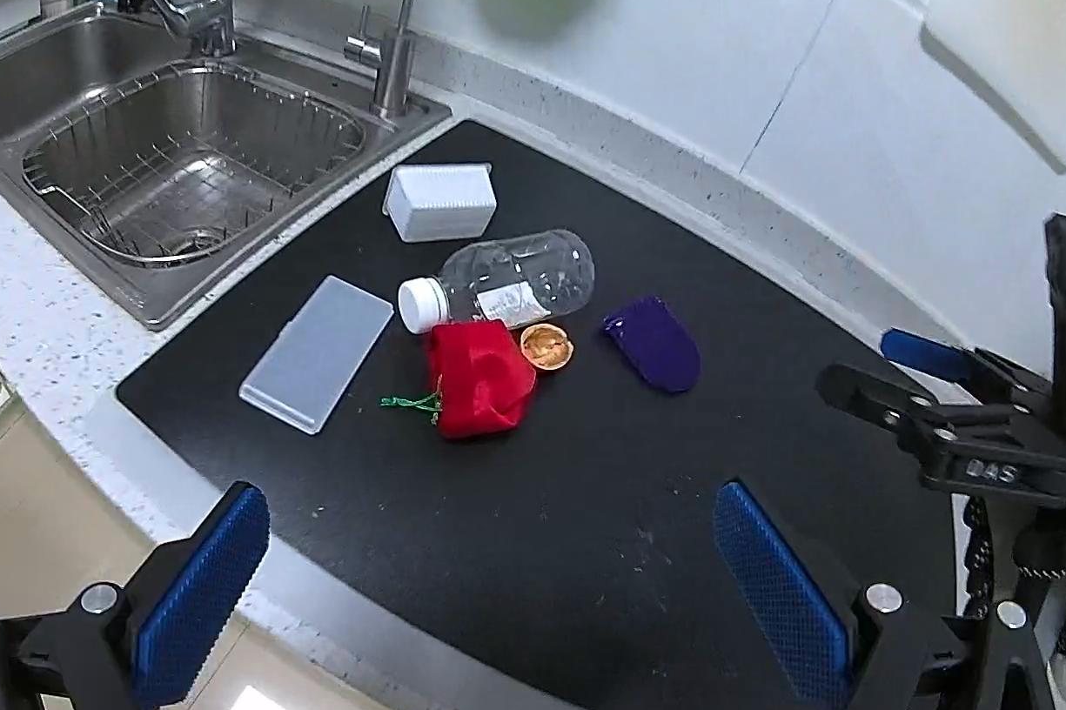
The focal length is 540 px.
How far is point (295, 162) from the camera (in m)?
0.560
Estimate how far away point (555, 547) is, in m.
0.270
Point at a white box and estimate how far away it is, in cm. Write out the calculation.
Position in the image: (440, 201)
Edge pixels: (383, 204), (496, 202)
Size in the image = sqrt((496 - 383)**2 + (204 - 202)**2) = 113 px
Physical size ~ 8.5 cm
Distance from the camera = focal length * physical size / size in the image = 540 * 8.5 / 113 = 40.6 cm
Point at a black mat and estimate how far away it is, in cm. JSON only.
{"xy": [532, 539], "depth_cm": 27.0}
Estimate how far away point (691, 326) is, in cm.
41.7
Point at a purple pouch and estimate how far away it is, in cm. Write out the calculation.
Position in the image: (653, 343)
Edge pixels: (624, 307), (692, 388)
Size in the image = sqrt((692 - 624)**2 + (388 - 307)**2) = 106 px
Physical size ~ 7.8 cm
Distance from the camera = focal length * physical size / size in the image = 540 * 7.8 / 106 = 39.7 cm
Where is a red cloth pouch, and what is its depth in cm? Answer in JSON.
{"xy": [479, 386], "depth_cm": 27.6}
